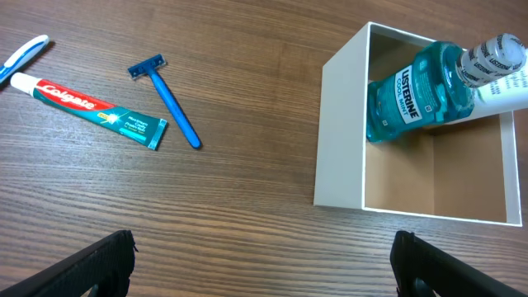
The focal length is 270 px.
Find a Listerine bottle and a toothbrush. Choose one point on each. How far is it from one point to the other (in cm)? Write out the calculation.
Listerine bottle: at (422, 97), depth ≈ 25.1 cm
Toothbrush: at (37, 44), depth ≈ 27.3 cm
Difference across the image ≈ 38.8 cm
Depth difference = 27.3 - 25.1 = 2.2 cm
Straight-line distance = √(difference across the image² + depth difference²) = √(38.8² + 2.2²) = 38.9 cm
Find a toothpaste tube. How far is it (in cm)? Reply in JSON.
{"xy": [134, 124], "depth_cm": 28.0}
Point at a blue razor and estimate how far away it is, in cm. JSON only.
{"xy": [145, 68], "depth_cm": 29.4}
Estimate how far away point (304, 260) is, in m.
0.31
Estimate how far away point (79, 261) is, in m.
0.07
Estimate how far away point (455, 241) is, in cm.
36.6
